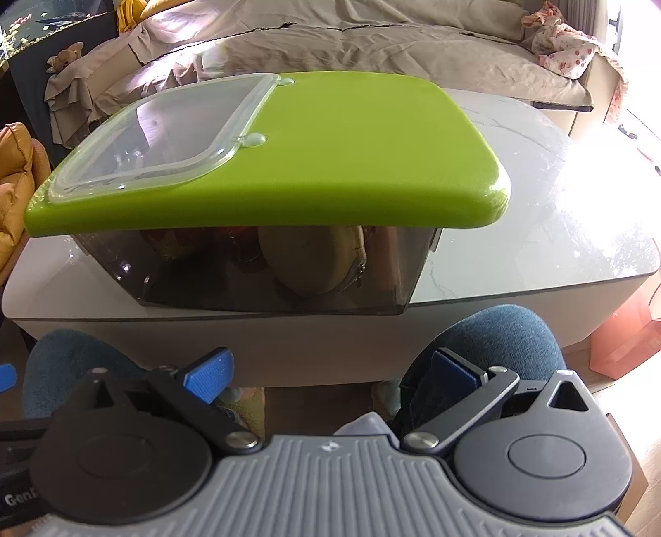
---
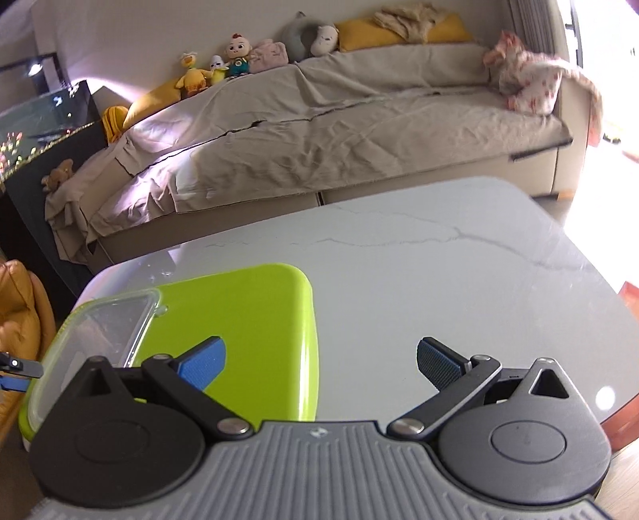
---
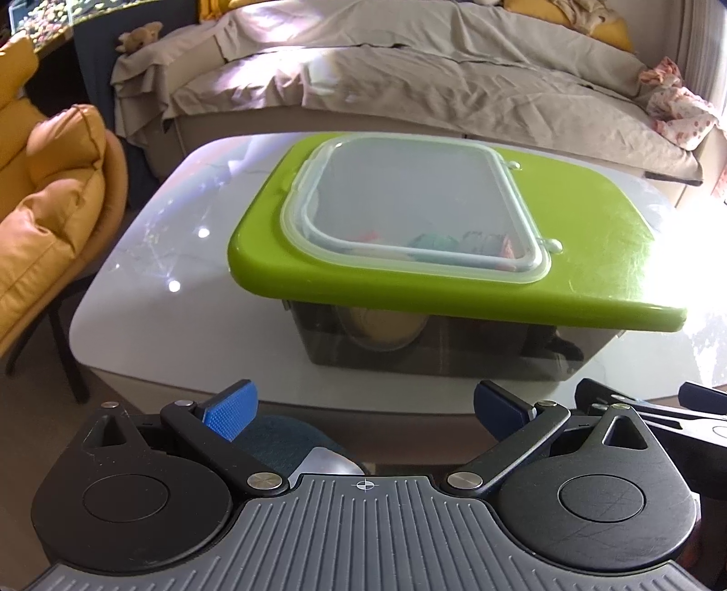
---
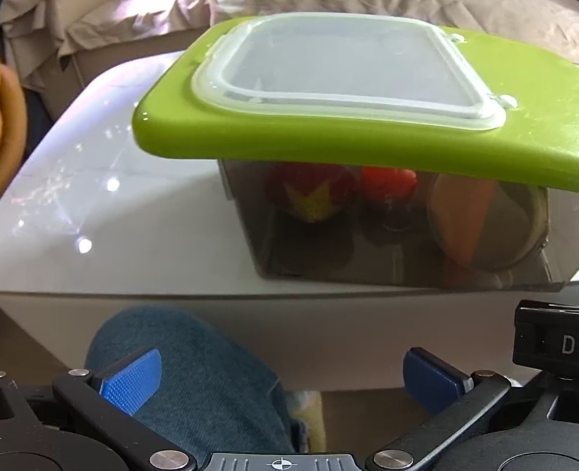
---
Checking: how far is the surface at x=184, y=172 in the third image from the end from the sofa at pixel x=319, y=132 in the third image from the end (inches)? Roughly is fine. approximately 22 inches
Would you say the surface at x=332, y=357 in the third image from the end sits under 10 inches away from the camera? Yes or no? no
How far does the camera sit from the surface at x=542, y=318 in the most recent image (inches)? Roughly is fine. approximately 4 inches
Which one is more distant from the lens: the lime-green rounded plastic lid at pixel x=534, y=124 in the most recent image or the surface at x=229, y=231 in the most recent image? the surface at x=229, y=231 in the most recent image
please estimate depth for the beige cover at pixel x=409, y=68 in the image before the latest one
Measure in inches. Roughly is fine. approximately 37 inches
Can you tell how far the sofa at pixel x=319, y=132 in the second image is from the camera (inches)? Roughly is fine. approximately 40 inches
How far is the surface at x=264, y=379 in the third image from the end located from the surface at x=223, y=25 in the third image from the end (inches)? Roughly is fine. approximately 71 inches
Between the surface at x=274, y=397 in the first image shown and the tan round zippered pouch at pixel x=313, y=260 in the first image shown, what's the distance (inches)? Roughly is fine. approximately 18 inches
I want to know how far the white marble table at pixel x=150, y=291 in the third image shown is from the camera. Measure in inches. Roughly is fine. approximately 15 inches
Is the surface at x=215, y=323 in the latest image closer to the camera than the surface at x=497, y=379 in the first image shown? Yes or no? no
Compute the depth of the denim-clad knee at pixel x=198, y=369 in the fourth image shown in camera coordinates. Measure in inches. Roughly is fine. approximately 8 inches
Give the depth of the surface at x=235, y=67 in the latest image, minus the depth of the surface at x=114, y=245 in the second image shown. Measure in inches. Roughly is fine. -36 inches
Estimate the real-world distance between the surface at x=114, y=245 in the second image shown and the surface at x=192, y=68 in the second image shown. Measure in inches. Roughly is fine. approximately 41 inches
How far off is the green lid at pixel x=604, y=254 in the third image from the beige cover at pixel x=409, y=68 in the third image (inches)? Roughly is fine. approximately 41 inches
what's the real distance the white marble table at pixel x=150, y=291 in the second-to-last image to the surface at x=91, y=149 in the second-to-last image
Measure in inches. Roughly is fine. approximately 16 inches
